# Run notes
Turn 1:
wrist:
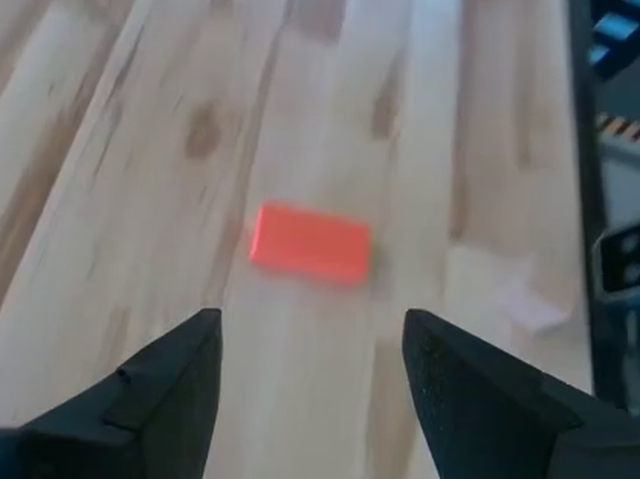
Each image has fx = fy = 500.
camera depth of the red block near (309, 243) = 25.9 centimetres.
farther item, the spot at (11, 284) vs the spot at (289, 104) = The spot at (289, 104).
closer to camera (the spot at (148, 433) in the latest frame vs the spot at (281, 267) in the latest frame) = The spot at (148, 433) in the latest frame.
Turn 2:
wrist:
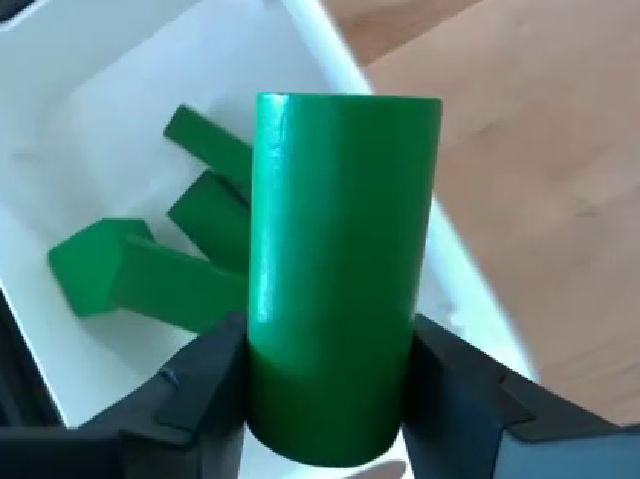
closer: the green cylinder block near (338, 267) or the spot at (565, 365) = The green cylinder block near (338, 267).
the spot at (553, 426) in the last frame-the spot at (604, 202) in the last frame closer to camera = The spot at (553, 426) in the last frame.
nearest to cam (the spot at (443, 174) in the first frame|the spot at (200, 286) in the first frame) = The spot at (200, 286) in the first frame.
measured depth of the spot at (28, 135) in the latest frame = 20.2 centimetres.
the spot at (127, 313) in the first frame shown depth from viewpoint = 23.1 centimetres.
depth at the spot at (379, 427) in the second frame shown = 8.5 centimetres.
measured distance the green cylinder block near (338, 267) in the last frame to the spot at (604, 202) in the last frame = 15.2 centimetres.
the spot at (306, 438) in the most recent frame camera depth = 8.2 centimetres.
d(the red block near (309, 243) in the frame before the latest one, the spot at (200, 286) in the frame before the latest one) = 6.0 centimetres.
